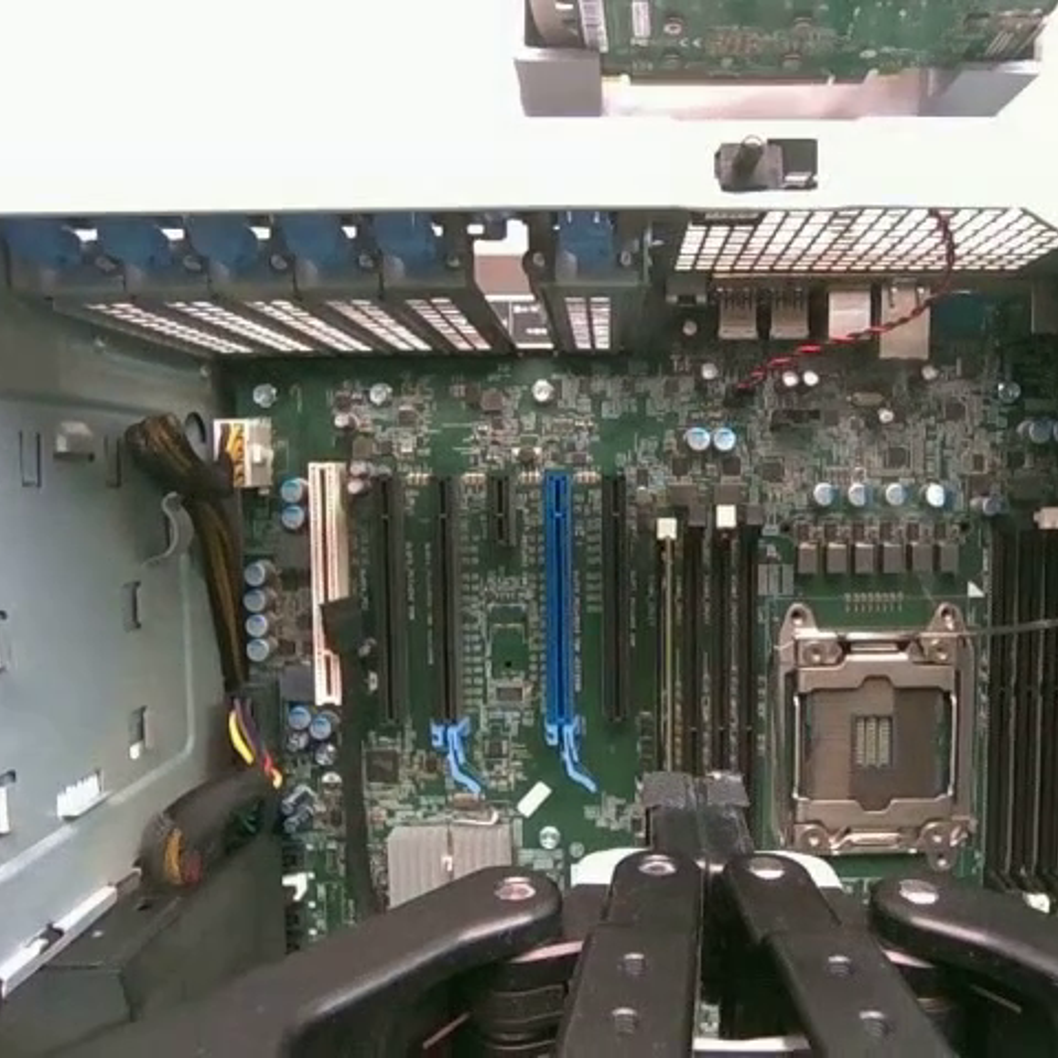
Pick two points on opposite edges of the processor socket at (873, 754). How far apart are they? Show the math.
Actual size ≈ 8.4 cm
Endpoints: (872, 850), (876, 630)
Size in the image = √((876 - 872)² + (850 - 630)²) = 220 px
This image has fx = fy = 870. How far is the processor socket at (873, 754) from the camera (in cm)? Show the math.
Distance = focal length · actual size / size in the image = 870 · 8.4 / 220 = 33.2 cm
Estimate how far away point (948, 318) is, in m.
0.314
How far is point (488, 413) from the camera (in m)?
0.318
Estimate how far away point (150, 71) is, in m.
0.315
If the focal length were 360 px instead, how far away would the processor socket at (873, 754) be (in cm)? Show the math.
Distance = focal length · actual size / size in the image = 360 · 8.4 / 220 = 13.7 cm
